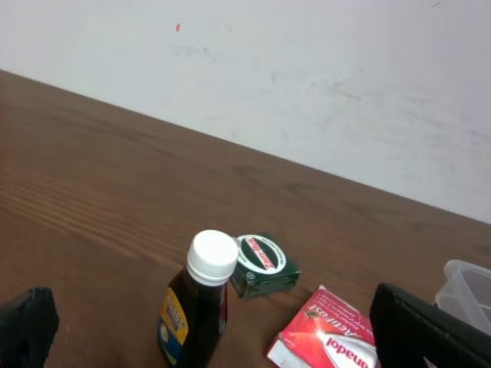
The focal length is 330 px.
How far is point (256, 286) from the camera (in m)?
0.309
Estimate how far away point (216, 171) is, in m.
0.515
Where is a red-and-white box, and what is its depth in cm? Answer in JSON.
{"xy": [324, 340], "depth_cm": 25.5}
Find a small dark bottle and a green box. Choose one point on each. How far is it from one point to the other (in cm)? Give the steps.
Small dark bottle: at (193, 312), depth ≈ 20.8 cm
Green box: at (266, 274), depth ≈ 31.4 cm
Gap in the image plane ≈ 6.5 cm
Depth gap = 31.4 − 20.8 = 10.6 cm
Distance = √(gap in the image plane² + depth gap²) = √(6.5² + 10.6²) = 12.4 cm
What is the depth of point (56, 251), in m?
0.312
